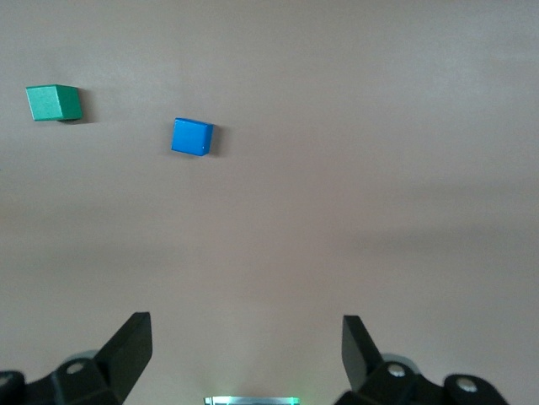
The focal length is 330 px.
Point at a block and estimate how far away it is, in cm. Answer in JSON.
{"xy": [53, 101], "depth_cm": 48.5}
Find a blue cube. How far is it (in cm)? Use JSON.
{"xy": [191, 135], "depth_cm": 49.3}
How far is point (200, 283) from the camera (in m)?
0.606
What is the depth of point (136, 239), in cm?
59.0
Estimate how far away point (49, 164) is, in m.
0.562
